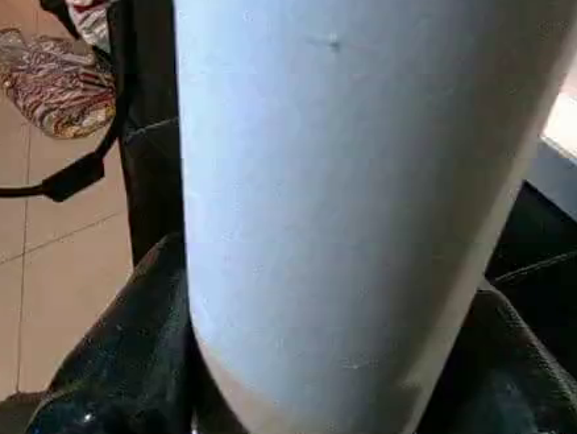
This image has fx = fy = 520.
Along the viewing direction, how far away is the leg at (369,148)?
Options: 4.7cm | 7.5cm
4.7cm
Which one's nearer, point (152,223) or point (231,416)?
Options: point (231,416) | point (152,223)
point (231,416)
Is it the case that point (265,70) lies farther from the camera than point (216,428)?
Options: No | Yes
No
